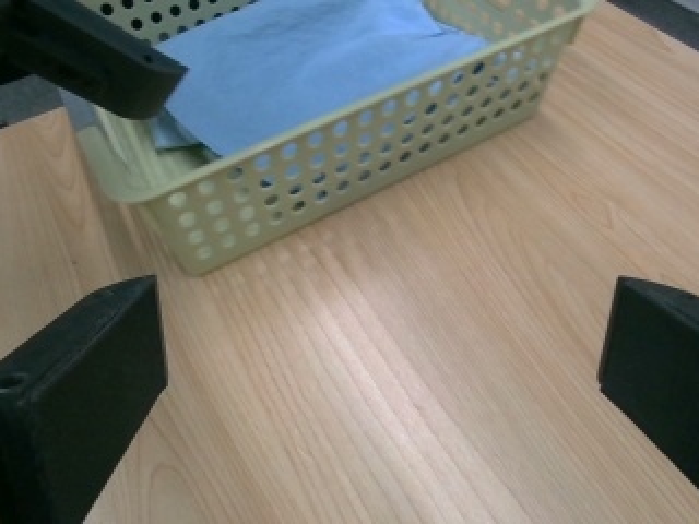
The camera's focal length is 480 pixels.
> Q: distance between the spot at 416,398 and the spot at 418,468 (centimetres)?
3.3 centimetres
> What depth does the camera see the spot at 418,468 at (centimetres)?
21.9 centimetres
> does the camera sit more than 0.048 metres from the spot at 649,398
yes
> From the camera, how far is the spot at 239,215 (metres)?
0.257 metres
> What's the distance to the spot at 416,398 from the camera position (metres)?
0.237 metres
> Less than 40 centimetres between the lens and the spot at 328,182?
yes
